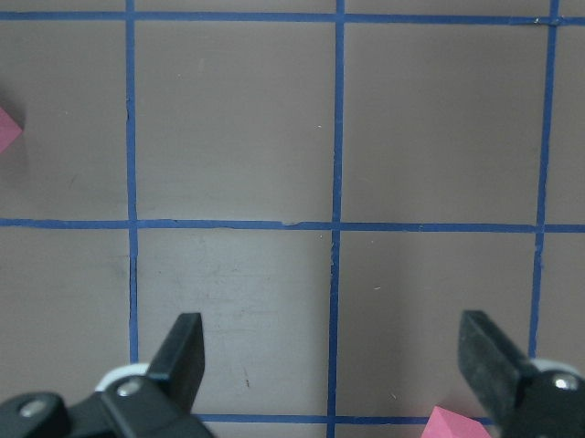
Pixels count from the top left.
Estimate the camera's range to pixel 100,349. Round it. approximately 52 cm
distance camera pixel 442,377
Round it. approximately 52 cm
distance camera pixel 2,96
Round it. approximately 49 cm
